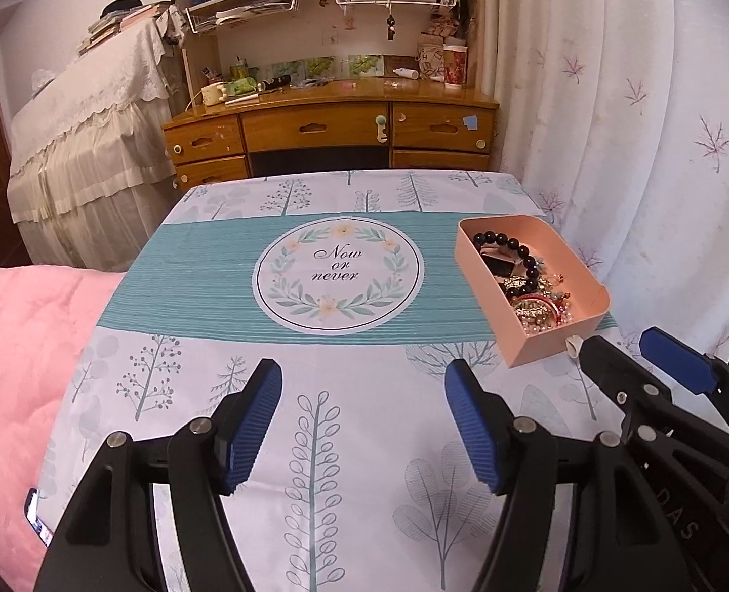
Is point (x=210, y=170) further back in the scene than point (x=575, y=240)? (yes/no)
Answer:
Yes.
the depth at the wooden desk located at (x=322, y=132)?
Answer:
Approximately 90.2 centimeters.
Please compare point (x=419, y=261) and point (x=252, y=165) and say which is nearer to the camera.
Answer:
Point (x=419, y=261).
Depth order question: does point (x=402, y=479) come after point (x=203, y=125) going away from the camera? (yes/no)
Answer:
No.
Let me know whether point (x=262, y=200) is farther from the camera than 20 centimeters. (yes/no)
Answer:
Yes.
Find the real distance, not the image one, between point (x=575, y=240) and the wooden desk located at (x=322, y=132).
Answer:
Approximately 80.2 centimeters.
